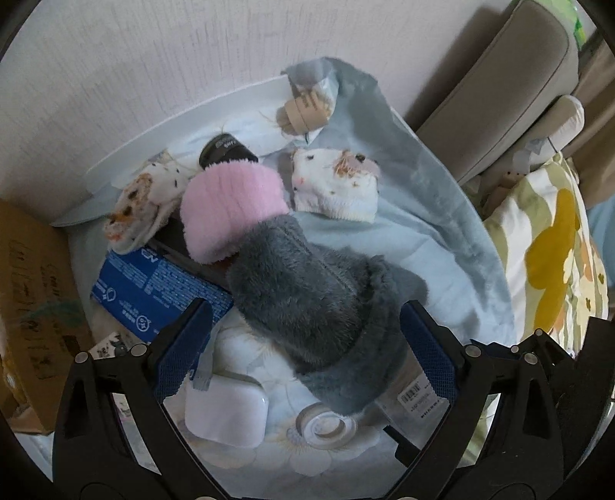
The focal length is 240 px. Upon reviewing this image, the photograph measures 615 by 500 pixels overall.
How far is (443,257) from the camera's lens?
0.188 metres

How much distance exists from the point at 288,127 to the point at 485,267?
237 millimetres

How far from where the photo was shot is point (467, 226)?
0.579ft

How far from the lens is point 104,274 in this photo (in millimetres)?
126

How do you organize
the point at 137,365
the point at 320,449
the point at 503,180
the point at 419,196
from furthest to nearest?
the point at 503,180 > the point at 419,196 > the point at 320,449 > the point at 137,365

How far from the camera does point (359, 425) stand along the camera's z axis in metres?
0.143

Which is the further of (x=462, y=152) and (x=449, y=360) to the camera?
(x=462, y=152)

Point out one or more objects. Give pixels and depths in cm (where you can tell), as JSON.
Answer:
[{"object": "dark jar", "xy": [225, 152], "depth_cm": 16.4}, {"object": "pink fuzzy sock", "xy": [231, 212]}, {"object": "white charger case", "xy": [227, 415], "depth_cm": 13.3}, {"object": "blue box", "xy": [154, 285]}, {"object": "grey fuzzy sock", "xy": [308, 300], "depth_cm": 11.0}]

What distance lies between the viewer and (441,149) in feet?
1.341

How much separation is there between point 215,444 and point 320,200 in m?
0.208

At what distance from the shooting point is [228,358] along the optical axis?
145 mm

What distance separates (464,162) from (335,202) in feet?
1.240

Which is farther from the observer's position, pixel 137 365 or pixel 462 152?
pixel 462 152

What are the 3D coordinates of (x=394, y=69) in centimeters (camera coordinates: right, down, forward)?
(12.7, -26.4, 24.8)

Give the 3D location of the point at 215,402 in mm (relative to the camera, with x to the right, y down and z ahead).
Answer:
(-65, 107, 135)

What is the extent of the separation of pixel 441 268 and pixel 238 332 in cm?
17.3

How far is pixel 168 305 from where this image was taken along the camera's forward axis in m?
0.127

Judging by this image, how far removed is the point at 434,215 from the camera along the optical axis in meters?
0.185
